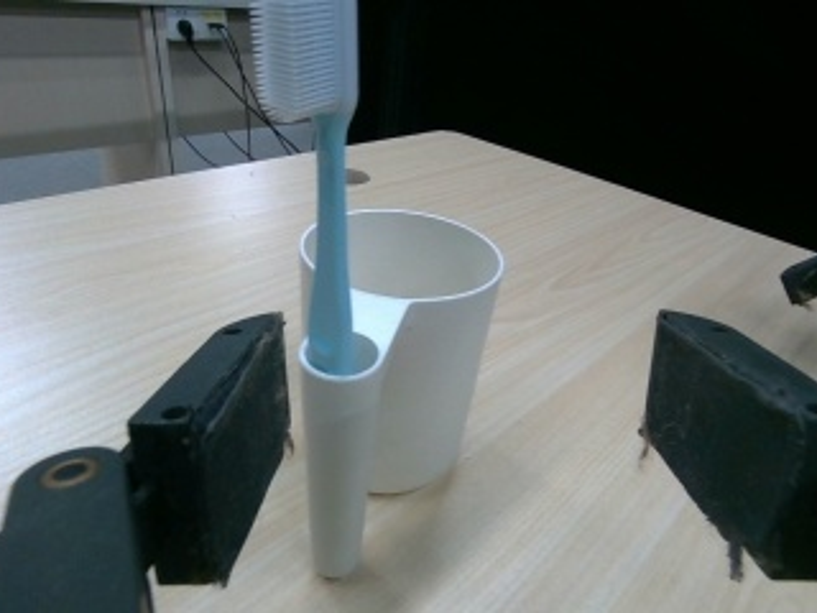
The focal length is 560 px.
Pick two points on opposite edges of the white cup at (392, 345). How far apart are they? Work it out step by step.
True span ≈ 14.2 cm
Endpoints: (338, 576), (424, 216)
Span in the image = √((424 − 338)² + (576 − 216)²) = 370 px
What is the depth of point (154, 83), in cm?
137.7
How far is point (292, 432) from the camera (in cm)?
25.2
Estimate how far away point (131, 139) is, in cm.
141.3
